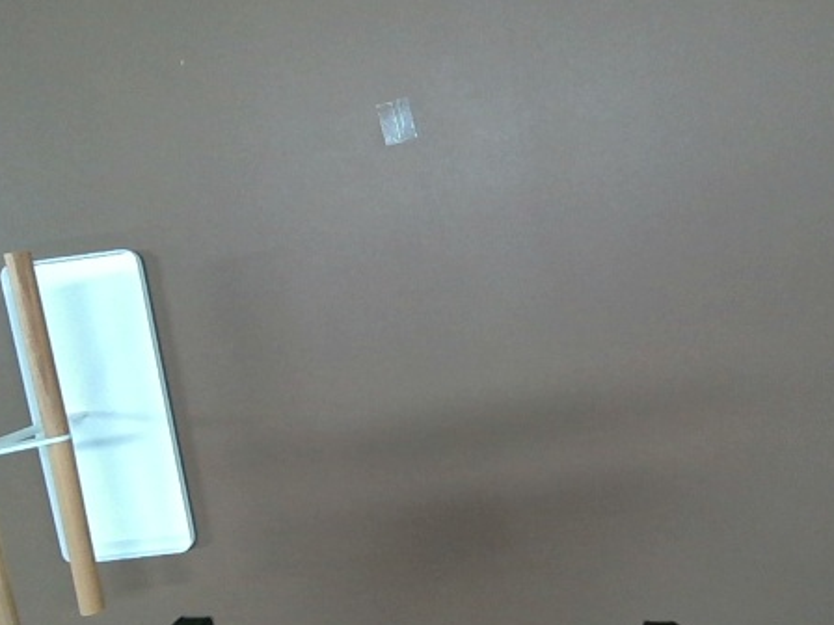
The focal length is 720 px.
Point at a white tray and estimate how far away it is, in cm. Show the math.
Location: (92, 292)
Endpoints: (86, 255), (146, 554)
Apparent size = sqrt((146 - 86)^2 + (554 - 255)^2) = 305 px
True size ≈ 23.9 cm
Depth = focal length * true size / apparent size = 720 * 23.9 / 305 = 56.4 cm
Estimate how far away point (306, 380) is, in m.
0.555
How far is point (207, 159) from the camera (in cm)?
53.2
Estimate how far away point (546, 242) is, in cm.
53.7
